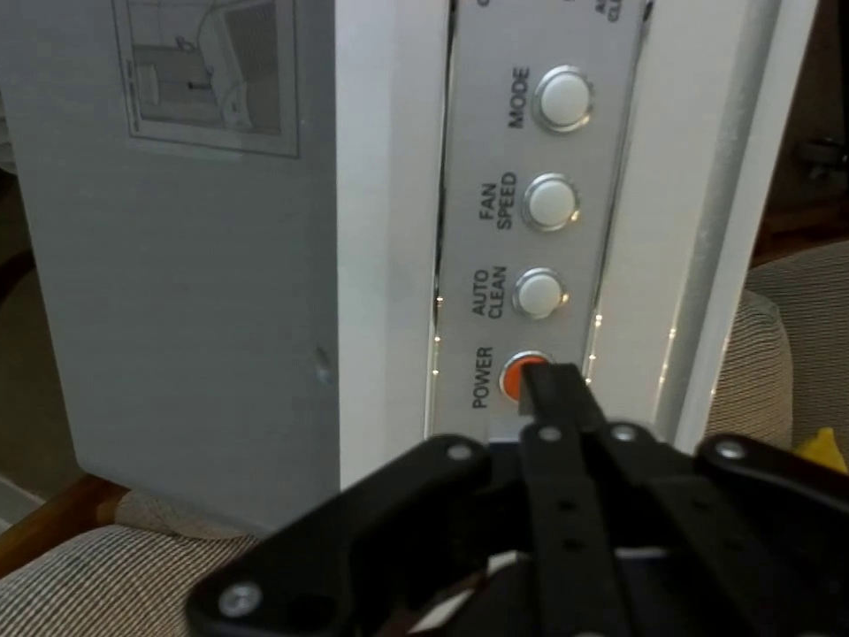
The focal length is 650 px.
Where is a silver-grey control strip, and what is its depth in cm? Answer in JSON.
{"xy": [545, 51], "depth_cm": 15.4}
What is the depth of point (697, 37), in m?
0.159
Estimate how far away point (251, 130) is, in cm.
17.9
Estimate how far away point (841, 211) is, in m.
0.867
